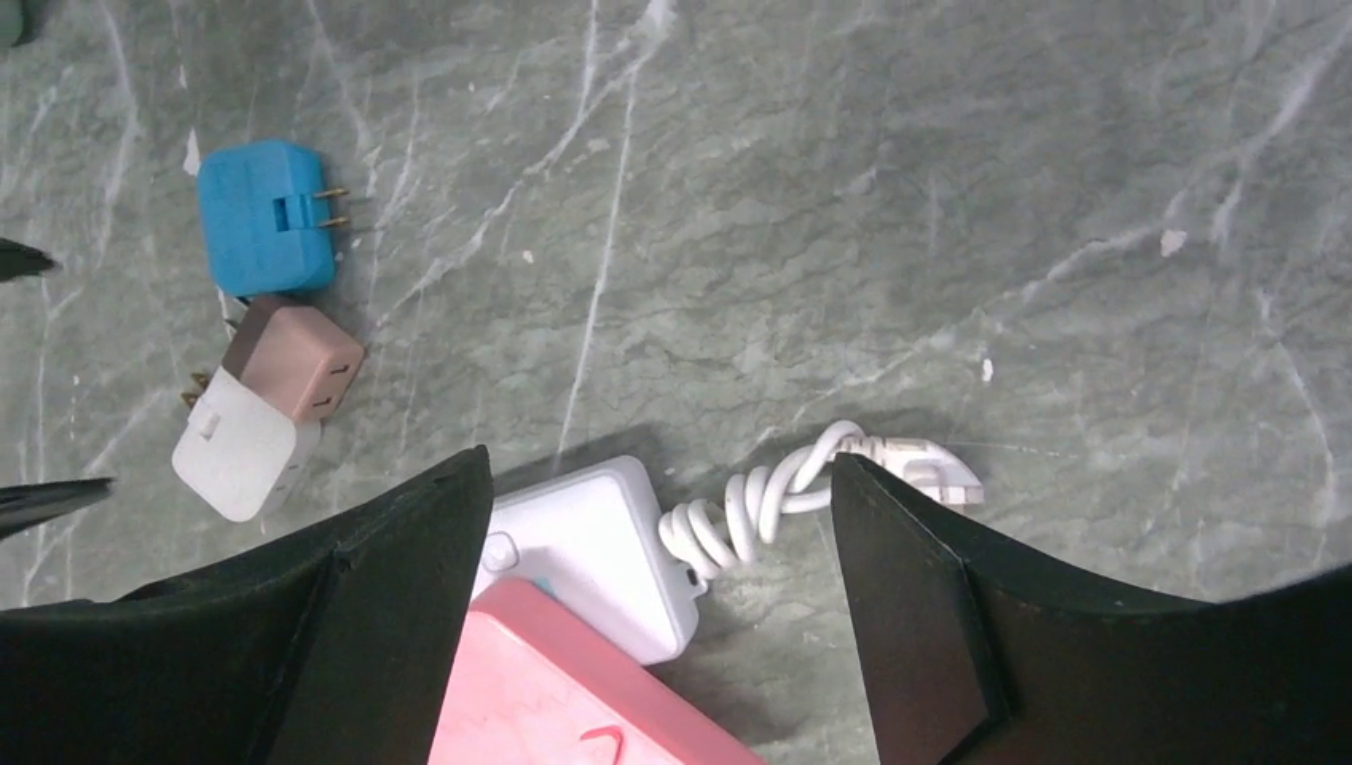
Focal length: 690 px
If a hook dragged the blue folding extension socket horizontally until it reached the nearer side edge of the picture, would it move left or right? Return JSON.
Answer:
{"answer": "left"}
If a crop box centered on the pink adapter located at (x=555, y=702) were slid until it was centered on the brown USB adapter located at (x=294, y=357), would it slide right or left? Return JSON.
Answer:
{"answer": "left"}
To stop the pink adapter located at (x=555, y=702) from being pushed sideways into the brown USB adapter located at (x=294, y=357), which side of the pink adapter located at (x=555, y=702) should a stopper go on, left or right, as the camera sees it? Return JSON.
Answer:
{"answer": "left"}
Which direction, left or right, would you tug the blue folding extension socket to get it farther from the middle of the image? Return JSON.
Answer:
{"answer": "left"}
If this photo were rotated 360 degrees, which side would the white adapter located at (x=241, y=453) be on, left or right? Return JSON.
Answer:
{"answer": "left"}
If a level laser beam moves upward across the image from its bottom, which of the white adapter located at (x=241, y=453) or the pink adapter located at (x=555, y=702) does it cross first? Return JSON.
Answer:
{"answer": "the pink adapter"}
